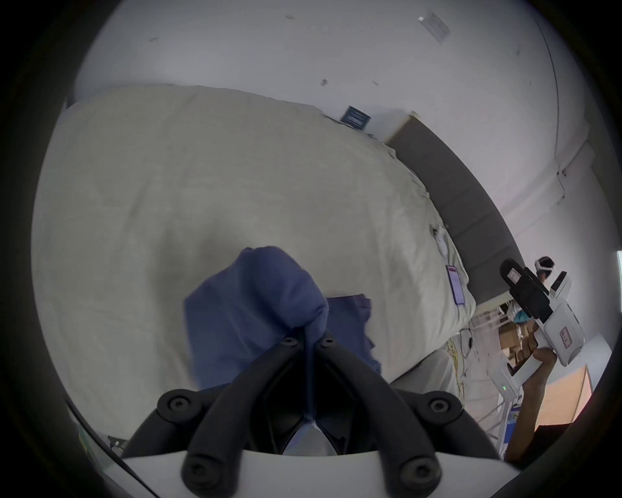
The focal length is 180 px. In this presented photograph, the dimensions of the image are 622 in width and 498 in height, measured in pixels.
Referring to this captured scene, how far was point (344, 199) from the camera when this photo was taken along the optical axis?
470 millimetres

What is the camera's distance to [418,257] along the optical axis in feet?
1.734

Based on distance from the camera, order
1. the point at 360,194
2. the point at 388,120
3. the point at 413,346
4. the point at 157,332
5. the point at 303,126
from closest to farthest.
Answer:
the point at 157,332 → the point at 413,346 → the point at 360,194 → the point at 303,126 → the point at 388,120

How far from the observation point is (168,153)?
0.280 m

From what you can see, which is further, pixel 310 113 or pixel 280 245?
pixel 310 113

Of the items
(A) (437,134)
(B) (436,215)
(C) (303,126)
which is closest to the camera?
(C) (303,126)

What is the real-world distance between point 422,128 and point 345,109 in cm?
48.3

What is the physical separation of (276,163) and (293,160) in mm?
60

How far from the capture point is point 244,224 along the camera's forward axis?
0.302m

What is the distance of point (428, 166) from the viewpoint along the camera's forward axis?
80.2 cm

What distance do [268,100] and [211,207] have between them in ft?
2.407

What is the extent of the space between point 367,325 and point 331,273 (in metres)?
0.125

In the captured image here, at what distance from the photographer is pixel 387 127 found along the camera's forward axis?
1.041 meters

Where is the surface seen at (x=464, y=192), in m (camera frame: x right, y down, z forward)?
(0.707, -0.263, 0.632)

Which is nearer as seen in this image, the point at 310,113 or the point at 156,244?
the point at 156,244

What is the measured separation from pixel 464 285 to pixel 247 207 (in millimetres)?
834

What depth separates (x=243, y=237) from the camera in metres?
0.290

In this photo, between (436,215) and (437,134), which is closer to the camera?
(436,215)

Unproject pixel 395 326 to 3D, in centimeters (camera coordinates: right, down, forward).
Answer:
(18.7, 17.2, 35.8)

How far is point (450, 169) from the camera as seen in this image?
690mm

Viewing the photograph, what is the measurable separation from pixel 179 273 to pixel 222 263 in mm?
67

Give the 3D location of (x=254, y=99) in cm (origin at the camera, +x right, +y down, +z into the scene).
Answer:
(-25.1, -65.5, 60.3)

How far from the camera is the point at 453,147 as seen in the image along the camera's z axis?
120.7 cm
